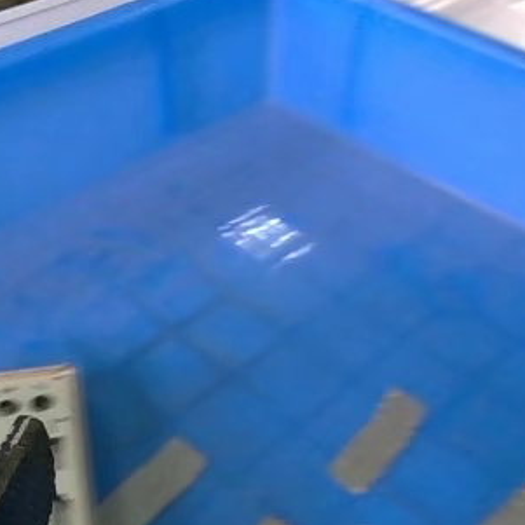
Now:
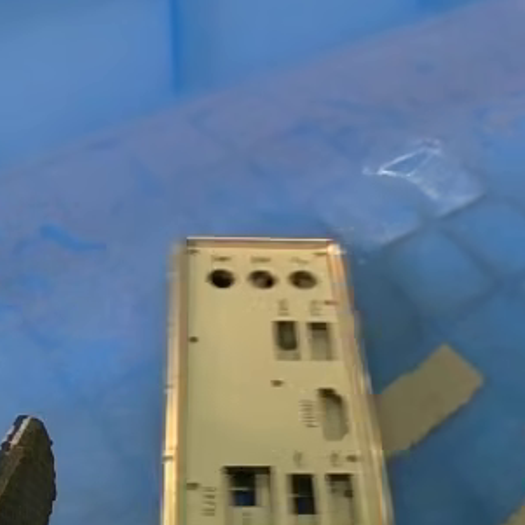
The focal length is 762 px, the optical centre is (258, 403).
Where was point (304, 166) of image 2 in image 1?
[61, 295]
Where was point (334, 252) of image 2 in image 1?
[71, 373]
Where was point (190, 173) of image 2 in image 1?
out of view
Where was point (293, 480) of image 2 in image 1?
out of view
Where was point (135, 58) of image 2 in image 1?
out of view
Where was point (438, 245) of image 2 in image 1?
[175, 349]
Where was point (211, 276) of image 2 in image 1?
out of view
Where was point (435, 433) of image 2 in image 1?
[163, 514]
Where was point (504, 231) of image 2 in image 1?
[232, 328]
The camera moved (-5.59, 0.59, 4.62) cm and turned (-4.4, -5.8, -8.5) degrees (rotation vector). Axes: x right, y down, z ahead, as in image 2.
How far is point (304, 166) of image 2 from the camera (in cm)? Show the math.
Match in image 1: (61, 295)
Lens distortion: small
Without the rotation = (61, 295) rotated by (4.4, 5.8, 8.5) degrees = (161, 215)
Parallax in x = 161 − 304 = -143 px
Pixels from centre = 161 − 258 = -97 px
Depth = (focal length × move right − pixels from centre × move ahead) / parallax = (762 × (-5.59) − (-97) × 4.62) / (-143) = (-4259.58 − (-448.14)) / (-143) = -3811.44 / (-143) = 26.7 cm
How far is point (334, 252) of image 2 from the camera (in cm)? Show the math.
Match in image 1: (71, 373)
Lens distortion: small
Without the rotation = (71, 373) rotated by (4.4, 5.8, 8.5) degrees = (160, 294)
Parallax in x = 160 − 334 = -174 px
Pixels from centre = 160 − 258 = -98 px
Depth = (focal length × move right − pixels from centre × move ahead) / parallax = (762 × (-5.59) − (-98) × 4.62) / (-174) = (-4259.58 − (-452.76)) / (-174) = -3806.82 / (-174) = 21.9 cm
